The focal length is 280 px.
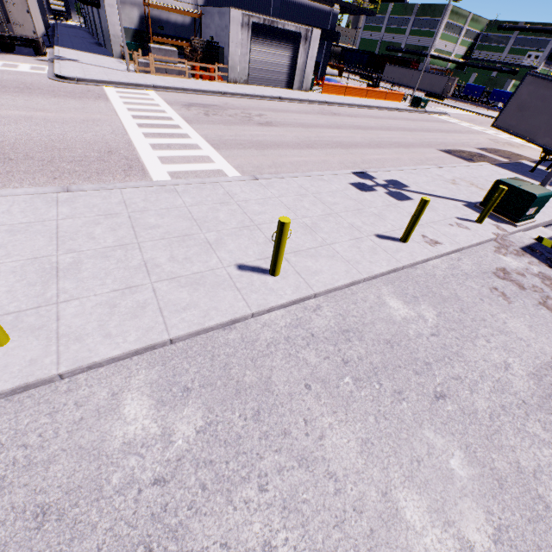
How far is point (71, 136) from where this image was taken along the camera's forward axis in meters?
9.90

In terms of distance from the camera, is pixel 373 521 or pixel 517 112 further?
pixel 517 112

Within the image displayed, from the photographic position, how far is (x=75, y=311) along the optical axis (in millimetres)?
4020

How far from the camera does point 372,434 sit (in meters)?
3.49

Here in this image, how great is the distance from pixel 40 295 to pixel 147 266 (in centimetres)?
154

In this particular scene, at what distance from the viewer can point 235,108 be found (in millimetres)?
18109

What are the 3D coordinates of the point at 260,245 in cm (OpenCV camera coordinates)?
(-35, -67, 604)

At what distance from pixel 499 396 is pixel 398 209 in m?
6.03

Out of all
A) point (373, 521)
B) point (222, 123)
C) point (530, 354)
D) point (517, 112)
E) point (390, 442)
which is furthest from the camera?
point (517, 112)

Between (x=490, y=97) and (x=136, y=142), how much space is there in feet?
238

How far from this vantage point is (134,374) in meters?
3.60

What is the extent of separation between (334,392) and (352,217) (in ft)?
17.4

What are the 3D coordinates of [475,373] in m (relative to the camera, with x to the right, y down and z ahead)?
(3.22, 1.58, 4.45)

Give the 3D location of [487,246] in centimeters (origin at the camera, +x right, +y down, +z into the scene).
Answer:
(617, -87, 804)

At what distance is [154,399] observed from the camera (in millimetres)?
3402

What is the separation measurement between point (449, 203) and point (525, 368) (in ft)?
22.8

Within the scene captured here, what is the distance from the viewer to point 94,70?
19281 millimetres

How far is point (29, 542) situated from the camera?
2365 mm

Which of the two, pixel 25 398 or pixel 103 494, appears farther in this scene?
pixel 25 398

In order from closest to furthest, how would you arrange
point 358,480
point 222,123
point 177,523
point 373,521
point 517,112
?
point 177,523
point 373,521
point 358,480
point 222,123
point 517,112

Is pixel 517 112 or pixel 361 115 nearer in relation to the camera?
pixel 517 112

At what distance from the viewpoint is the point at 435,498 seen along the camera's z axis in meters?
3.06

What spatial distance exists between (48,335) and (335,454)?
13.0 ft
